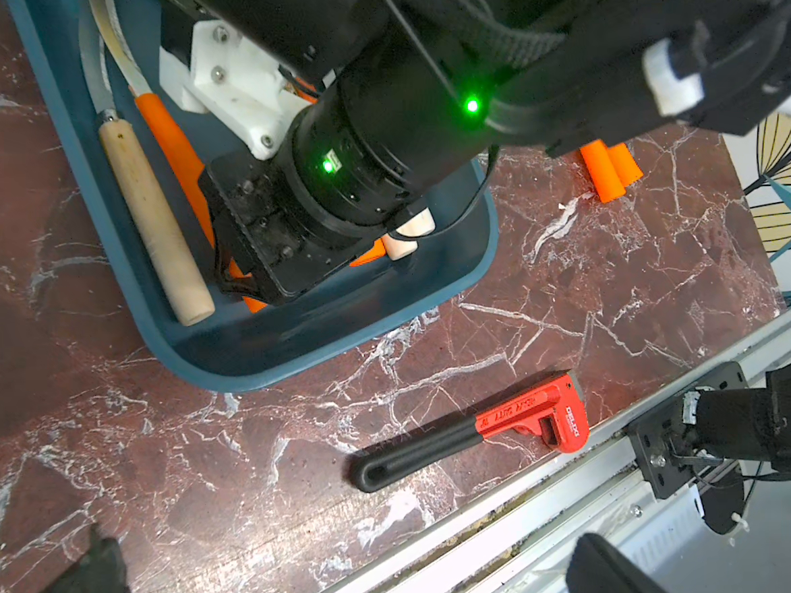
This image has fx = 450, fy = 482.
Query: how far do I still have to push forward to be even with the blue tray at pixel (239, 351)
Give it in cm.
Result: Around 18.6 centimetres.
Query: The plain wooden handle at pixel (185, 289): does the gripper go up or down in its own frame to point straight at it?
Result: Down.
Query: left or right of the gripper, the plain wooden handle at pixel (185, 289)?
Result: Left.
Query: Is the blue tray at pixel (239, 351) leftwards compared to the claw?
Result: Yes.
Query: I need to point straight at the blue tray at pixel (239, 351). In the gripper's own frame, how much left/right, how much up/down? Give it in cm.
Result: Left by 7.0 centimetres and down by 7.4 centimetres.
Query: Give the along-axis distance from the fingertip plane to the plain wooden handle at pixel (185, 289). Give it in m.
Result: Around 0.183 metres.
